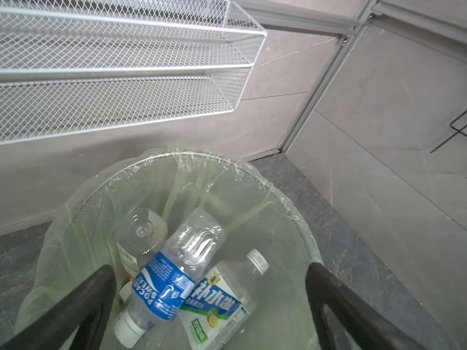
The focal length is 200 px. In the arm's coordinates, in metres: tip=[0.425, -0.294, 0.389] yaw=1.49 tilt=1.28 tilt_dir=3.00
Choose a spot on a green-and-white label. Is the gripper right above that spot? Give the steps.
Green-and-white label: pixel (216, 305)
Spot straight below the gripper: (178, 341)
Offset right in the picture ≈ 0.038 m
Offset up in the picture ≈ 0.027 m
Picture right, in the arm's axes = (cos(yaw), sin(yaw)) = (cos(1.49), sin(1.49)) = (0.081, 0.997)
Picture up, in the arm's axes = (-sin(yaw), cos(yaw)) = (-0.997, 0.081)
Move = offset right · picture right + offset up · picture up = 0.038 · (0.081, 0.997) + 0.027 · (-0.997, 0.081) = (-0.024, 0.040) m
Target = tip + move = (0.425, -0.294) + (-0.024, 0.040) = (0.401, -0.254) m
Distance to move = √((-0.024)² + 0.040²) = 0.047 m
Lined up (within 0.02 m)? 0.047 ≥ 0.02, so no
